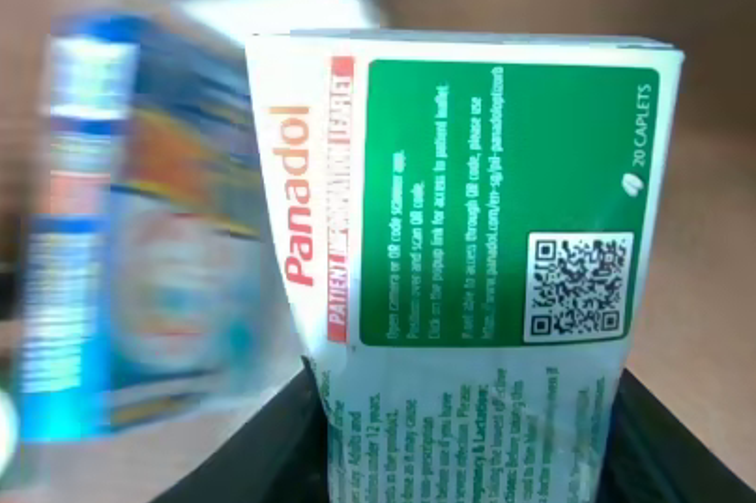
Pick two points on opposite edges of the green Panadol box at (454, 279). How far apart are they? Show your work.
Actual span ≈ 4.3 cm
Edge pixels: (285, 279), (644, 279)
Span in pixels = 644 - 285 = 359 px
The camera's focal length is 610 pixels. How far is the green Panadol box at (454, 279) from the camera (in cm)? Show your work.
Distance = focal length * actual span / span in pixels = 610 * 4.3 / 359 = 7.3 cm
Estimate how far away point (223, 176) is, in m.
0.285
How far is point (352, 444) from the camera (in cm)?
7.7
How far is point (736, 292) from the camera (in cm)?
28.2
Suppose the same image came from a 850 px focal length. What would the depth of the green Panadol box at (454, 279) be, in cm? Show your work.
Distance = focal length * actual span / span in pixels = 850 * 4.3 / 359 = 10.2 cm
